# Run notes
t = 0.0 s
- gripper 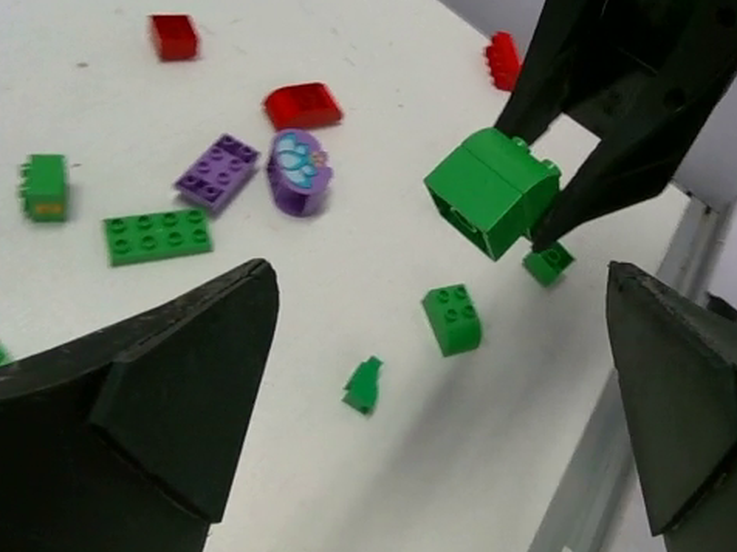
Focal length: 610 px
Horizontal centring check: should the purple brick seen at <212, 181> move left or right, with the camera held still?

right

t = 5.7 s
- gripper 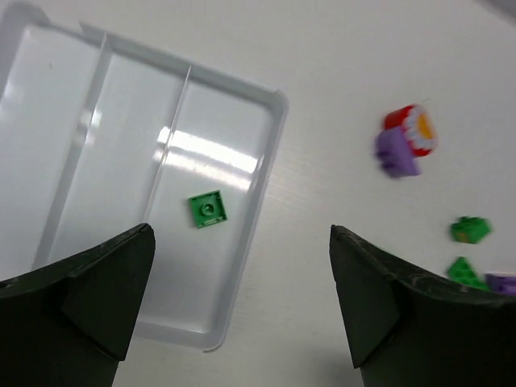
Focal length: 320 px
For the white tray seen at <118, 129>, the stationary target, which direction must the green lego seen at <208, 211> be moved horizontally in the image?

left

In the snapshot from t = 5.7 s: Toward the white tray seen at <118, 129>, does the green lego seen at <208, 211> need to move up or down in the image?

up

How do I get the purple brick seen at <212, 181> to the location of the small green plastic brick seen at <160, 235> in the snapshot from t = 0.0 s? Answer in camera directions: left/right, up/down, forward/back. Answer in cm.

left by 2.3 centimetres, then down by 3.8 centimetres, then back by 3.0 centimetres

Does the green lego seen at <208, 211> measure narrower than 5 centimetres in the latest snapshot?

yes

